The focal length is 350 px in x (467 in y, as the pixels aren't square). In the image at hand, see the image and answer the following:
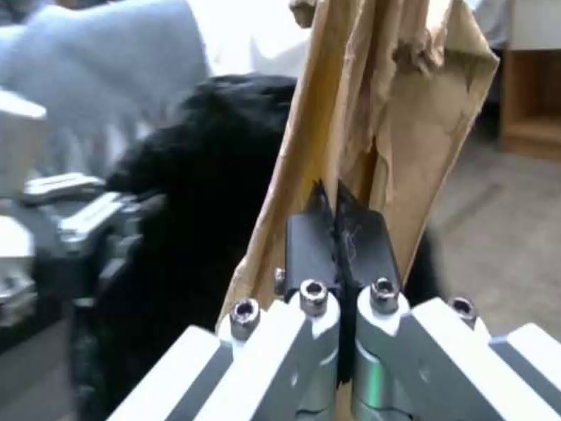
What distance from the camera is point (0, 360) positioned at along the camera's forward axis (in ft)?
1.85

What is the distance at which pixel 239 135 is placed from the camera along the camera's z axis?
269mm

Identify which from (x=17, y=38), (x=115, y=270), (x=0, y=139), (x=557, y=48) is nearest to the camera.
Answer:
(x=0, y=139)

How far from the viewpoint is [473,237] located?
2.884ft

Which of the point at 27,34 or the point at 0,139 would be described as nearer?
the point at 0,139

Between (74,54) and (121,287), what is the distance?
1.243 ft

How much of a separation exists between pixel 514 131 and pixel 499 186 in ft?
0.80

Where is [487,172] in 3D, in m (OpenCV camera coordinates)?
(0.698, -0.098, 1.123)

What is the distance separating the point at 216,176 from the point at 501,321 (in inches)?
25.48

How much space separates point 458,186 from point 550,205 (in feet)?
0.81

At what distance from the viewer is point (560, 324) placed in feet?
2.05

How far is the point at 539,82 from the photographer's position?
46.87 inches

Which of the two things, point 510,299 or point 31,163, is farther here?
point 510,299

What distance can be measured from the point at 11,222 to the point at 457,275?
2.703ft

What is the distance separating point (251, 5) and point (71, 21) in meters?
0.29

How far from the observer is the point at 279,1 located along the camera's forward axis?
26.28 inches

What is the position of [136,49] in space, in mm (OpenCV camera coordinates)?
(-225, -190, 546)

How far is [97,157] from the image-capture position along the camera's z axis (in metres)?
0.52

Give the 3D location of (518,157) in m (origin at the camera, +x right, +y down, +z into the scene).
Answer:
(0.830, -0.140, 1.153)

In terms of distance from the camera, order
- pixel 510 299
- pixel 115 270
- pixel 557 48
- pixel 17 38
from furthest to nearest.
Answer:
pixel 557 48 > pixel 510 299 > pixel 17 38 > pixel 115 270

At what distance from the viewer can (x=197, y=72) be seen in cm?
58.7

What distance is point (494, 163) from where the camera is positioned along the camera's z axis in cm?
115.4

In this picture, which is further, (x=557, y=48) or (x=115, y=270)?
(x=557, y=48)
